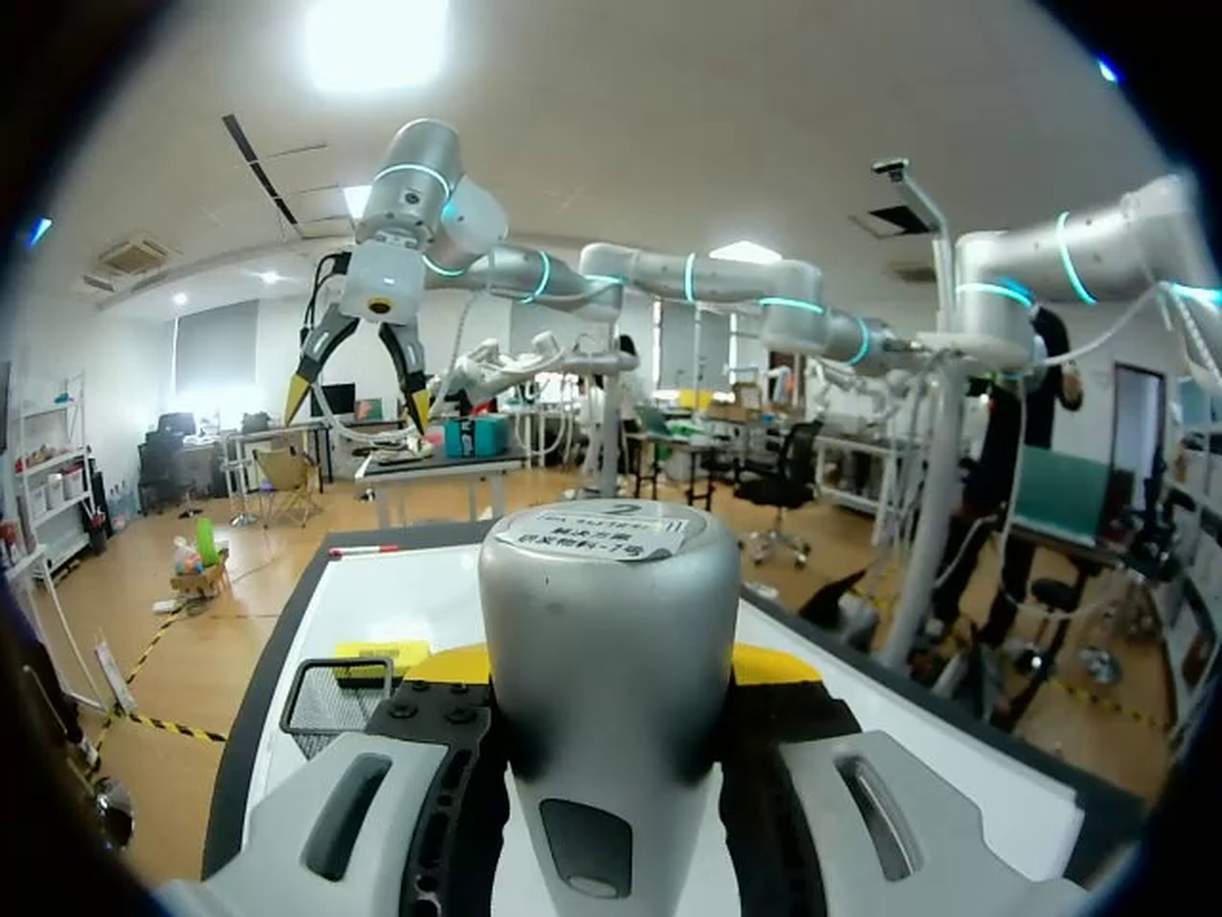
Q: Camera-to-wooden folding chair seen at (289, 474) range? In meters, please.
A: About 2.544 m.
